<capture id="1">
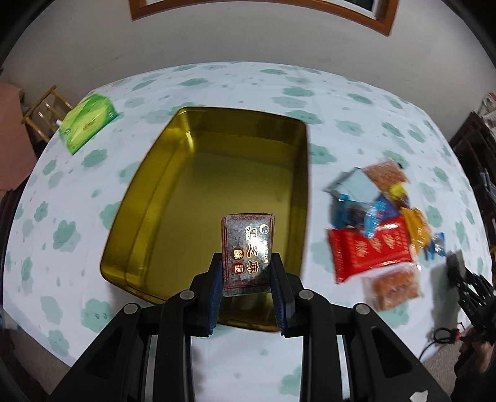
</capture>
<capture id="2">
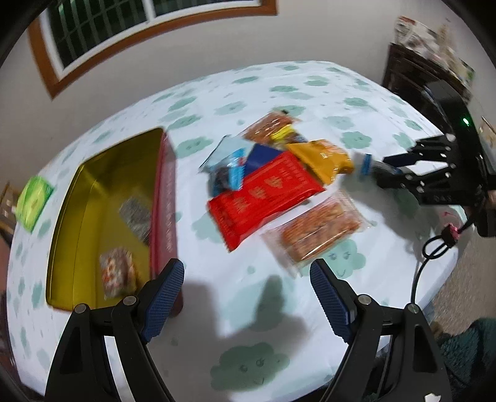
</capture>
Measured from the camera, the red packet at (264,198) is 18.2 centimetres away.
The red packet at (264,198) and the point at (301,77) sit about 43.9 centimetres from each other.
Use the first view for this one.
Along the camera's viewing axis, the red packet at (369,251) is 17.6 centimetres out.
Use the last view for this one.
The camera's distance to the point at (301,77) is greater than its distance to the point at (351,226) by 25.2 centimetres.
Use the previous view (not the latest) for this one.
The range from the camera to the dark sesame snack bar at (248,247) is 11.4 centimetres.
